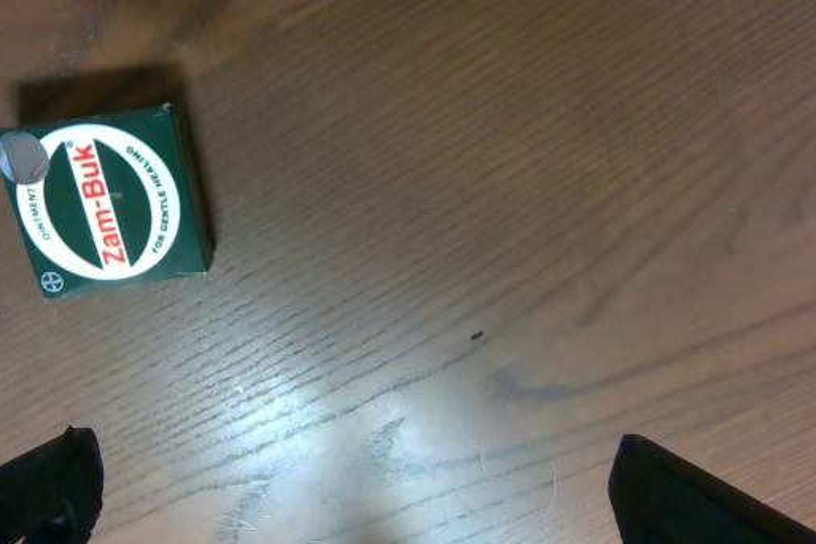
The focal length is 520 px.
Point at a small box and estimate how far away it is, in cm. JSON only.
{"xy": [110, 215], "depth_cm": 18.3}
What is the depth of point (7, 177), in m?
0.176
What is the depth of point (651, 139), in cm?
22.6
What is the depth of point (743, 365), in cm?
27.6
